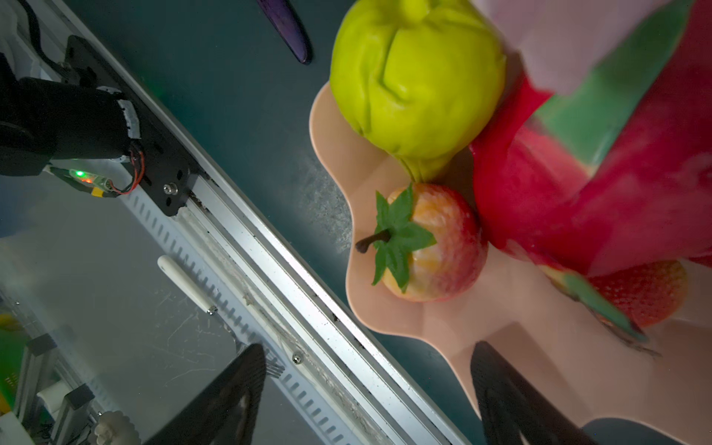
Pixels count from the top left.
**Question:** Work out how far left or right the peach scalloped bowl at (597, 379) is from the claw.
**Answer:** 13 cm to the right

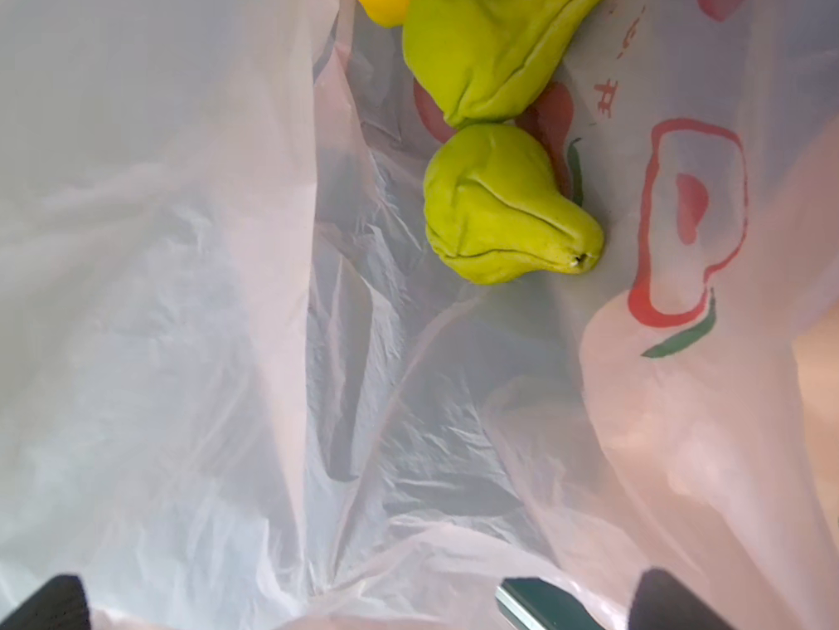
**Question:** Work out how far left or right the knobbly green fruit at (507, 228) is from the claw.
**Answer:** 7 cm to the right

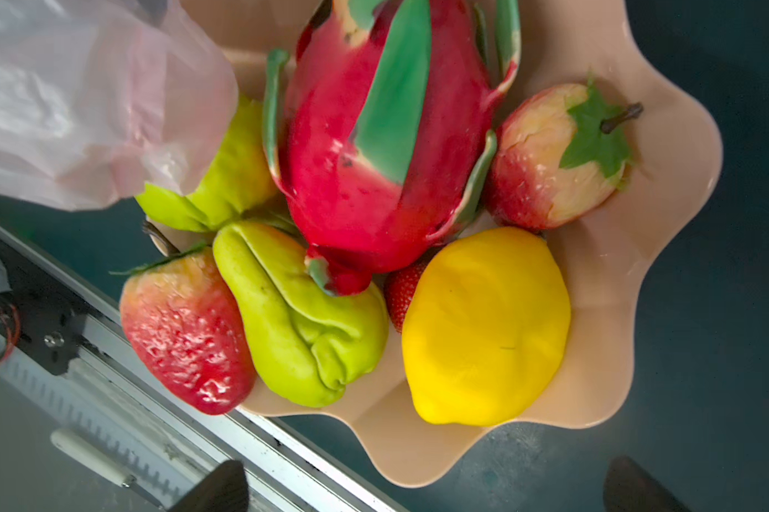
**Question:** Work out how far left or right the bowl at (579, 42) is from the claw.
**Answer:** 7 cm to the right

